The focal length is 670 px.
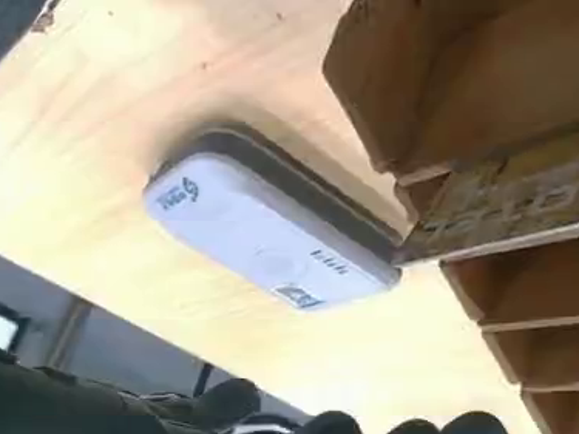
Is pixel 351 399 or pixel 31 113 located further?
pixel 351 399

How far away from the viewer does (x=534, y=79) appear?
157mm

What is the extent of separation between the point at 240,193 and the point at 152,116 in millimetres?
59

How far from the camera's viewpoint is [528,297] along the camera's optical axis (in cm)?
18.1

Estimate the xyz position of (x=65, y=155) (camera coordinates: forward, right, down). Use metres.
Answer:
(0.380, -0.122, -0.033)

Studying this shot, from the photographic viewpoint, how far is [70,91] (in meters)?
0.329

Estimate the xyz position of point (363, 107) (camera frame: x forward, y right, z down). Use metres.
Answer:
(0.172, 0.019, -0.028)

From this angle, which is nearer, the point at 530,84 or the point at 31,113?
the point at 530,84

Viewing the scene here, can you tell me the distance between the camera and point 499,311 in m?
0.185

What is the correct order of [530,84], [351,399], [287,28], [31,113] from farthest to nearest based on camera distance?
[351,399] → [31,113] → [287,28] → [530,84]

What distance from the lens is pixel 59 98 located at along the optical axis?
0.335 metres

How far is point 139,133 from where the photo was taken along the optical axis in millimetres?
340

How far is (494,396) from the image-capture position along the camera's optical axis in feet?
1.688

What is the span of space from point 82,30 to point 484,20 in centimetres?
17.2

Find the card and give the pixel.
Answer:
(545,181)

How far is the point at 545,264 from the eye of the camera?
7.26 inches

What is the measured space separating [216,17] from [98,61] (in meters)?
0.070

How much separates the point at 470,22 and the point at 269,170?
134 mm
